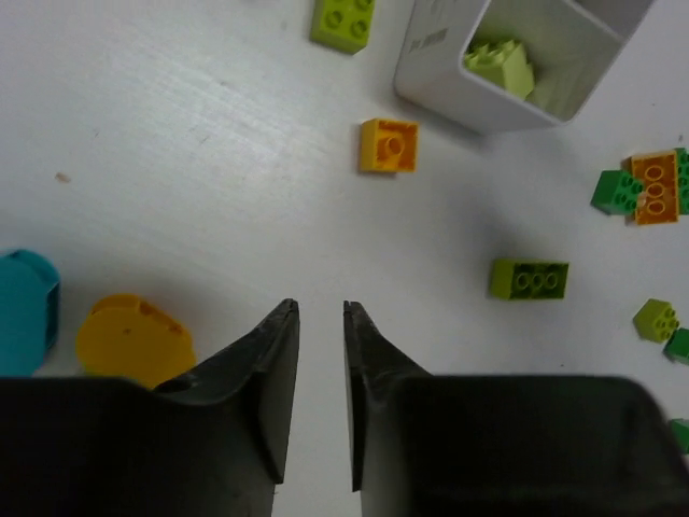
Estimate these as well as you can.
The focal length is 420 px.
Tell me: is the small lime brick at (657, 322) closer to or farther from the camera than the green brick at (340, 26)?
Farther.
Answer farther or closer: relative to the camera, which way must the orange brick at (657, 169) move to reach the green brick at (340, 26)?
Closer.
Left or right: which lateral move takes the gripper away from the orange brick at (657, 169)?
Left.
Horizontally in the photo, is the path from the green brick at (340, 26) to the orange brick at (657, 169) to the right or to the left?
Right.
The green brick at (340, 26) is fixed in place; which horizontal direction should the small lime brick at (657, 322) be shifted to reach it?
Left.
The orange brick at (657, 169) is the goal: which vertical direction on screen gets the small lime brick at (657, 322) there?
Up.
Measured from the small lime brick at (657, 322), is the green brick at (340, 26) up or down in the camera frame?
Up.
